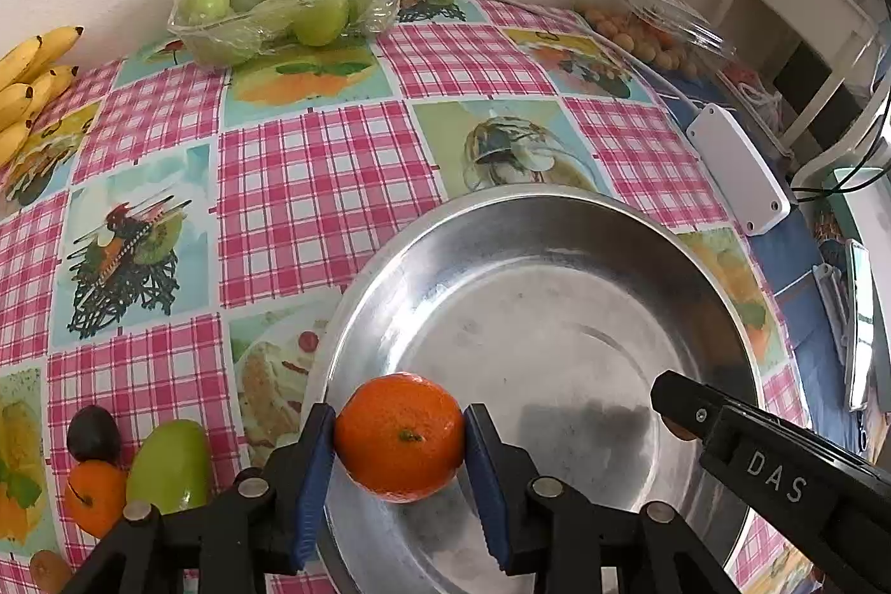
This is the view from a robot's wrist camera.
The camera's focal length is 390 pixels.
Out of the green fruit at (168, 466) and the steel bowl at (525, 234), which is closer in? green fruit
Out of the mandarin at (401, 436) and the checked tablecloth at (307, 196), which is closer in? mandarin
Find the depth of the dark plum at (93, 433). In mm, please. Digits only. 130
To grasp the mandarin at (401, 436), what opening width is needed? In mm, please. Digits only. 37
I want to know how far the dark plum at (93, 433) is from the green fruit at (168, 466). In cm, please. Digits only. 5
